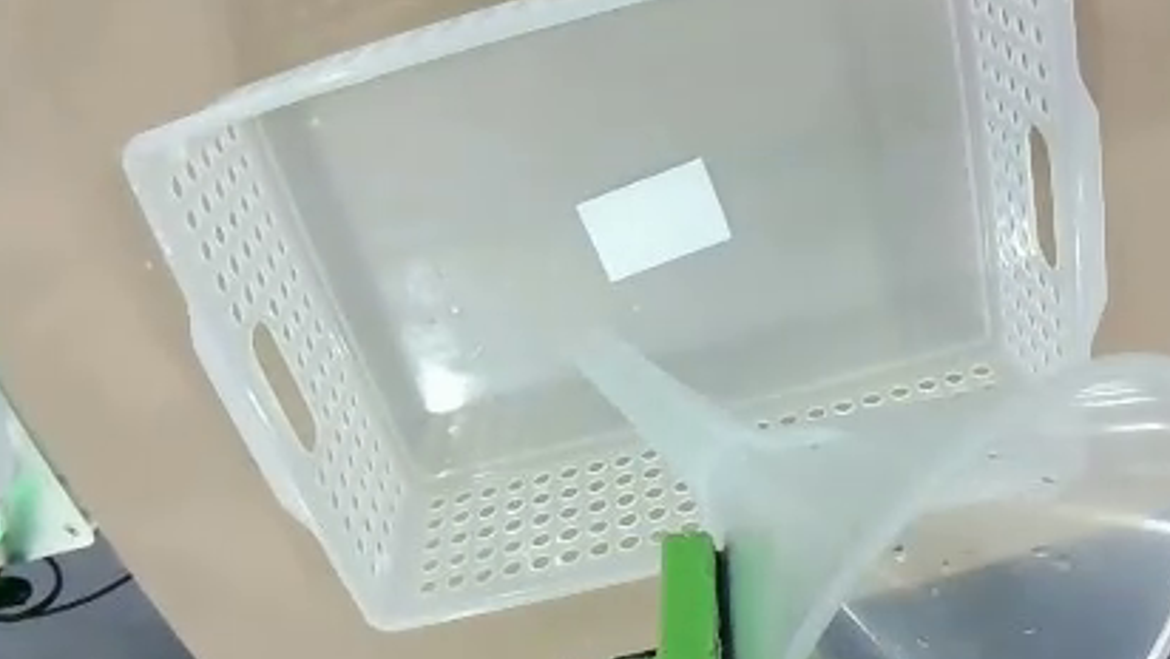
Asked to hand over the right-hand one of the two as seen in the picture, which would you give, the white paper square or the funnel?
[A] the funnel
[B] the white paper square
A
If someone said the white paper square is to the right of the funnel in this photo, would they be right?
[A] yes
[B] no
B
